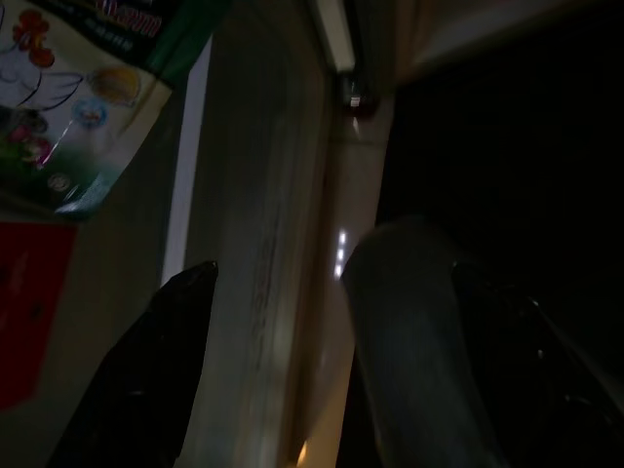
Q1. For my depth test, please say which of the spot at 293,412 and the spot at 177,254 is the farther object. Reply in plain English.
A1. Farther: the spot at 293,412

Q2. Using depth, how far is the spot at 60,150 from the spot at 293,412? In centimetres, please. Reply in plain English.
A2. Estimated: 36.3 cm.

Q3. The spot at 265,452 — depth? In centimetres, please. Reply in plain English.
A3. 38.2 cm or so.

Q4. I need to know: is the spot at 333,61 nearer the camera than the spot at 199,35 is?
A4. no

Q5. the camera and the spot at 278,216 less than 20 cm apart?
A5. no

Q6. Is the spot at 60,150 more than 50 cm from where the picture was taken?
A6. no

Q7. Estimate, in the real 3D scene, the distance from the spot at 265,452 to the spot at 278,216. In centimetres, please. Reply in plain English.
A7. I get 23.1 cm.

